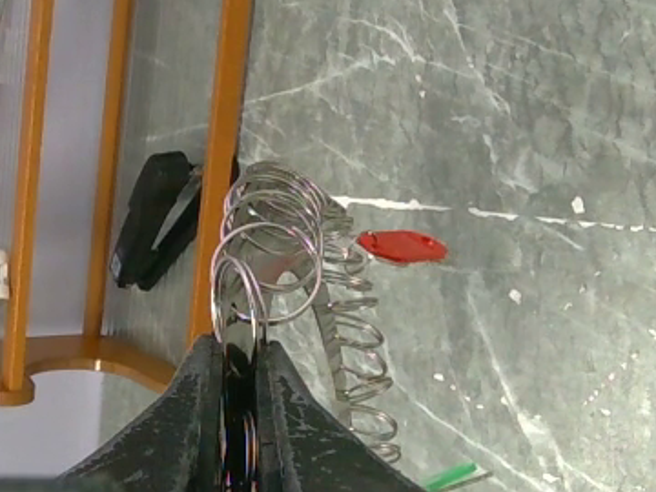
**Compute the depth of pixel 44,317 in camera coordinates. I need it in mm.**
672 millimeters

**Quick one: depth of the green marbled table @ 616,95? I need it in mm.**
375 millimeters

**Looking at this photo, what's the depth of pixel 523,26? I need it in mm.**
409 millimeters

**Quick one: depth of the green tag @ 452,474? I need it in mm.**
430 millimeters

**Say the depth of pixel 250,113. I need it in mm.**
559 millimeters

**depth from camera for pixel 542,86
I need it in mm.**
401 millimeters

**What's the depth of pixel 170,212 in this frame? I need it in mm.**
566 millimeters

